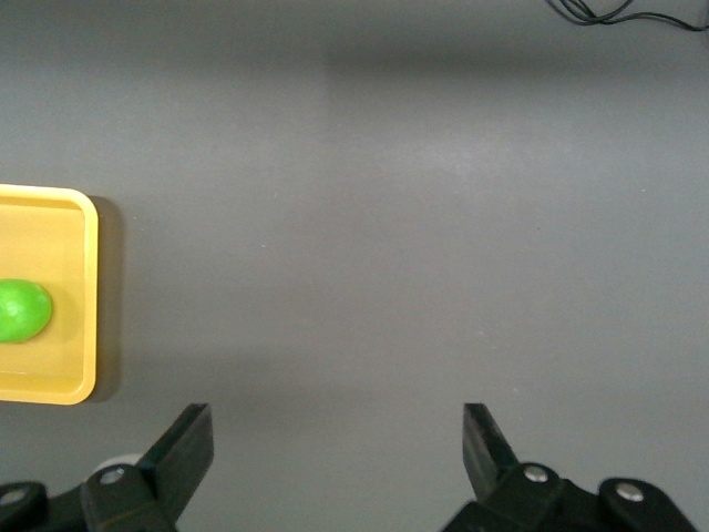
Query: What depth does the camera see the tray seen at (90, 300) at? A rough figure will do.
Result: Depth: 517mm.
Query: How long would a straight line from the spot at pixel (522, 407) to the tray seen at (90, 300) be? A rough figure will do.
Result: roughly 557mm
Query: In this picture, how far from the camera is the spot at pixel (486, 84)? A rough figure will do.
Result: It's 516mm away.
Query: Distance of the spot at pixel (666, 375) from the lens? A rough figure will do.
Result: About 544mm from the camera.
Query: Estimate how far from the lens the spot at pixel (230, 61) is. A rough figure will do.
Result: It's 518mm away.
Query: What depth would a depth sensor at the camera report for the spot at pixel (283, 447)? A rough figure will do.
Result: The depth is 562mm.
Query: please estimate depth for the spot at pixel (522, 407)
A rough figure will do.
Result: About 551mm.
